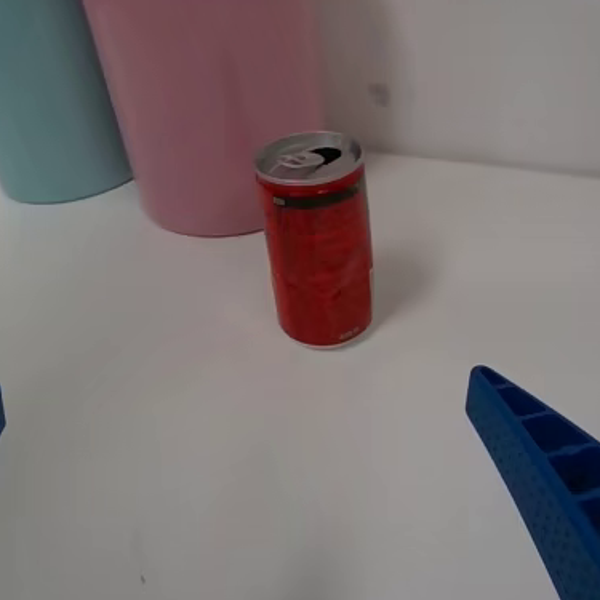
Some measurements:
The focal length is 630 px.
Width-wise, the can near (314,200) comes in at 2 inches.
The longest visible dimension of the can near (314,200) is 4 inches.
